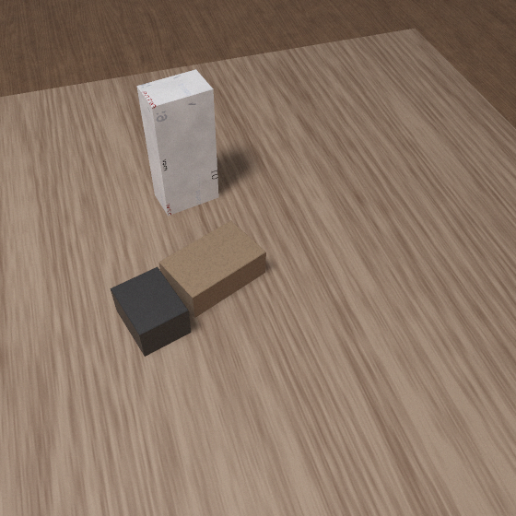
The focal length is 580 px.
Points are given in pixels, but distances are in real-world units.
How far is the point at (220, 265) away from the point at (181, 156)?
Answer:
~15.4 centimeters
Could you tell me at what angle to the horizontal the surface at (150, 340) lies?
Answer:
~90°
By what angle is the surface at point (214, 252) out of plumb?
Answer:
~90°
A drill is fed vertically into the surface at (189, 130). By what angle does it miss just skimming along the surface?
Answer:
~0°
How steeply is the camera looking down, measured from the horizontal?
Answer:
~50°
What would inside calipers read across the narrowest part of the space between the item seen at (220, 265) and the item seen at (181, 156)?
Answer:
~8.2 centimeters
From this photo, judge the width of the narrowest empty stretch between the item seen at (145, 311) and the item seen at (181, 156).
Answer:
~12.5 centimeters
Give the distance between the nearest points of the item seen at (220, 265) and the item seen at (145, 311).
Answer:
~0.7 centimeters
